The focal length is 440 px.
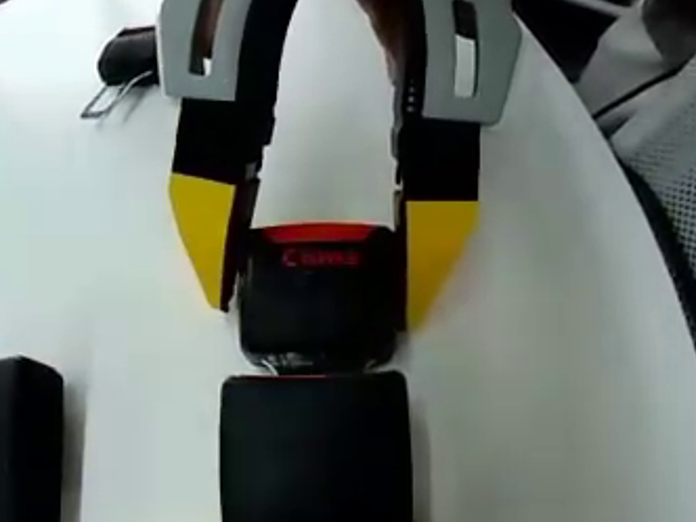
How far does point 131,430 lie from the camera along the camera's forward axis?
13.0 cm

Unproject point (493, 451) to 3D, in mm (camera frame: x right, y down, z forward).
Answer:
(48, 60, 129)

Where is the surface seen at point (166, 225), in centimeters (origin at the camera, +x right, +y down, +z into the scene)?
(-7.5, -1.7, 17.5)

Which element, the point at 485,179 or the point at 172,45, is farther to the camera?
the point at 485,179

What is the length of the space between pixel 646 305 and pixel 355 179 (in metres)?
0.137

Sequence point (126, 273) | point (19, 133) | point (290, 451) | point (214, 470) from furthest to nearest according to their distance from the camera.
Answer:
point (19, 133)
point (126, 273)
point (214, 470)
point (290, 451)

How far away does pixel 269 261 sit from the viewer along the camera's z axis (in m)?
0.134

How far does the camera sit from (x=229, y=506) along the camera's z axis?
95 mm

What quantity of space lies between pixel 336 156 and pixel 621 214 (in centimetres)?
13.7

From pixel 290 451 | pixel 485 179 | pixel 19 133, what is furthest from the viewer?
pixel 19 133

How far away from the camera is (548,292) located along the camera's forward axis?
6.32 inches

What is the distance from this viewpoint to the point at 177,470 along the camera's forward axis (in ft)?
0.406

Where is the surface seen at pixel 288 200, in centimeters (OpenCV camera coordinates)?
(-2.4, -2.5, 18.1)

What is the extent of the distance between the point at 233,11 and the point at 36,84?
0.253 m

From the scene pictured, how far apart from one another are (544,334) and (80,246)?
193 mm

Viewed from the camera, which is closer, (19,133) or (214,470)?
(214,470)

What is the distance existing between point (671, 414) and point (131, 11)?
1.449ft

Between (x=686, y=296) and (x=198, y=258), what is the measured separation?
0.215m

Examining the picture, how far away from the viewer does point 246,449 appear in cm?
10.2

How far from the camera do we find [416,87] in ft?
0.376

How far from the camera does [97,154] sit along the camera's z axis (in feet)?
0.662

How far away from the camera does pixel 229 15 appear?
106 mm
